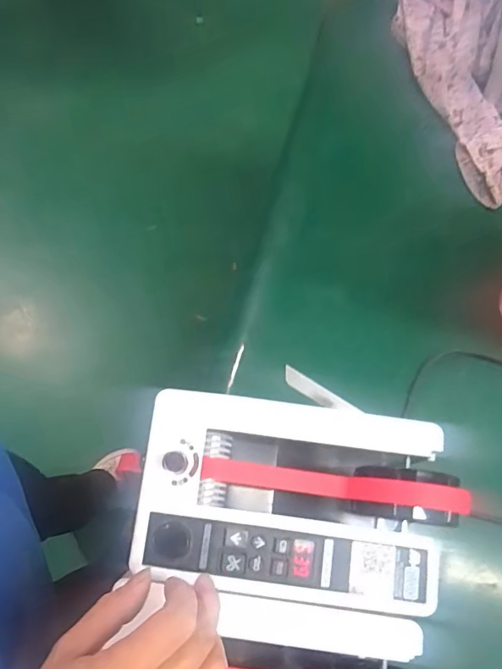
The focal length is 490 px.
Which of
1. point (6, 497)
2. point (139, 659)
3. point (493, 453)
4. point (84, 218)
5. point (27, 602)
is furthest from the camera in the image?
point (84, 218)

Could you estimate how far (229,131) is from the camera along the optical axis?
1.50 metres

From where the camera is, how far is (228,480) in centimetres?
34.3

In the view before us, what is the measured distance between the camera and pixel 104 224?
1.39 m

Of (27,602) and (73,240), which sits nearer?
(27,602)

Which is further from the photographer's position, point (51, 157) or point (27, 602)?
point (51, 157)

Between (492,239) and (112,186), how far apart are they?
1056 mm

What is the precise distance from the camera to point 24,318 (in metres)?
1.40

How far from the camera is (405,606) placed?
1.015 ft

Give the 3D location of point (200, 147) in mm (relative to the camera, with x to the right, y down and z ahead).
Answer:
(-146, -500, 1450)

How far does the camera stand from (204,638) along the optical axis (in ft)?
0.73

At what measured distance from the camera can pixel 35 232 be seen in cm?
140.5

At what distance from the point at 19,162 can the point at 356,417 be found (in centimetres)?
140.5

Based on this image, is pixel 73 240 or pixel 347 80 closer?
pixel 347 80

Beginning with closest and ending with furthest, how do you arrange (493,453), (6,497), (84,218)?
1. (6,497)
2. (493,453)
3. (84,218)

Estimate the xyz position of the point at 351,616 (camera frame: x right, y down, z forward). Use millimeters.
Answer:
(69, 193, 316)

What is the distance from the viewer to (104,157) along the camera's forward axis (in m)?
1.39

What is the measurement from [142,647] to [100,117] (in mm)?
1464

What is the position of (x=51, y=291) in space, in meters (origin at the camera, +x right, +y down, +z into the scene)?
(-0.573, -0.116, 1.407)

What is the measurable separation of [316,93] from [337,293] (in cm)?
26.8

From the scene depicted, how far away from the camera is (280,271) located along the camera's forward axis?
1.793ft

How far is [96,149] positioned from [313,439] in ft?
4.17

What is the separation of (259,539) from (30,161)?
4.675ft
